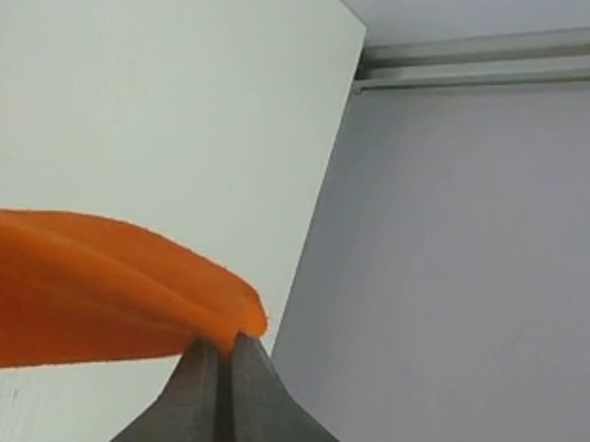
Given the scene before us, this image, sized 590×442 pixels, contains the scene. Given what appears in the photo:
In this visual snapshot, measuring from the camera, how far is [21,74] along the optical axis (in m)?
0.366

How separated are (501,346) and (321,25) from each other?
258 mm

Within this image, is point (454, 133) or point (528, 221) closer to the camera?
point (528, 221)

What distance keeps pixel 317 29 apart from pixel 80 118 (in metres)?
0.216

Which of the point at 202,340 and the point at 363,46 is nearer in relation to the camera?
the point at 202,340

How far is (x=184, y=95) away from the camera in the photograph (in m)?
0.452

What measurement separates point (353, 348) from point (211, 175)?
18.3 centimetres

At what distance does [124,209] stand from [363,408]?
0.240 meters

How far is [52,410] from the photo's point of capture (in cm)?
39.3

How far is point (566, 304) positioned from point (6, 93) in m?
0.361

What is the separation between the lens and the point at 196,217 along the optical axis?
467mm

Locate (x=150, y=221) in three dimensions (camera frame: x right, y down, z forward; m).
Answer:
(-0.087, 0.000, 0.441)

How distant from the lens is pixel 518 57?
0.551 meters

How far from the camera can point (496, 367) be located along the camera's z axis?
0.498m

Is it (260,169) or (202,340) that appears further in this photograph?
(260,169)

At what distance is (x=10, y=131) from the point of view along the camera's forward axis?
14.30 inches

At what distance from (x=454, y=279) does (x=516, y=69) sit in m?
0.156

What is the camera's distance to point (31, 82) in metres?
0.371

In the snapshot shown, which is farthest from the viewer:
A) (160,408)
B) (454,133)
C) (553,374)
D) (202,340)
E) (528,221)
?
(454,133)

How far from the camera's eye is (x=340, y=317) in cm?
58.0

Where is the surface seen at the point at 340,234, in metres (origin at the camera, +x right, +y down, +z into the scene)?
(0.036, 0.011, 0.603)

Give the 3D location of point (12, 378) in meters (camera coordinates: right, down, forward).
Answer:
(-0.149, 0.083, 0.374)

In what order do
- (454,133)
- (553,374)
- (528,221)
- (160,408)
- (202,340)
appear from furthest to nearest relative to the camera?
(454,133) → (528,221) → (553,374) → (202,340) → (160,408)
